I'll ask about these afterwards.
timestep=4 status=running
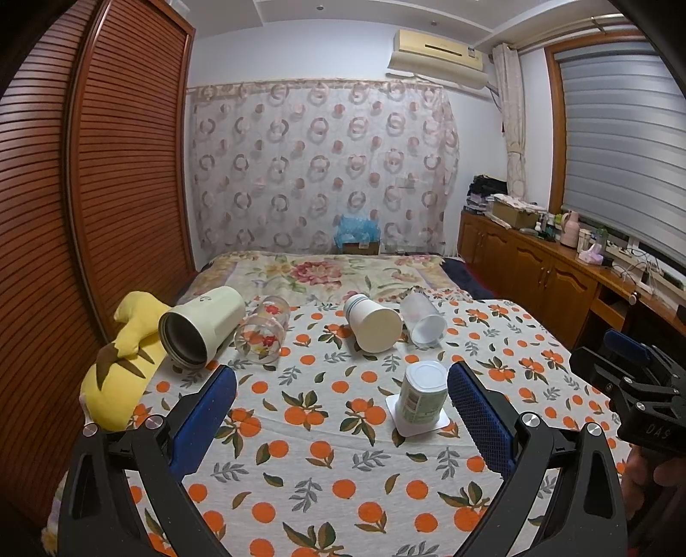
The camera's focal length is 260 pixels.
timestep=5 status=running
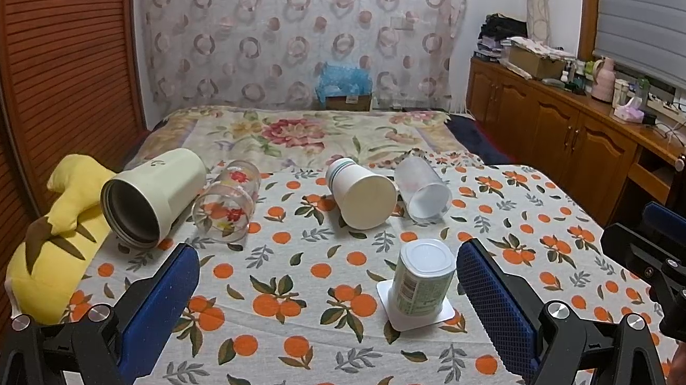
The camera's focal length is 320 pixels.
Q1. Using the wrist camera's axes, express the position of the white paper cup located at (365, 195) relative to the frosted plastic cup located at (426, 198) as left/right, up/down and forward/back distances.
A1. left: 3.2 inches, up: 0.3 inches, back: 1.0 inches

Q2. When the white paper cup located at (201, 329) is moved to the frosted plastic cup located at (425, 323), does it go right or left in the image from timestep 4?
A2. right

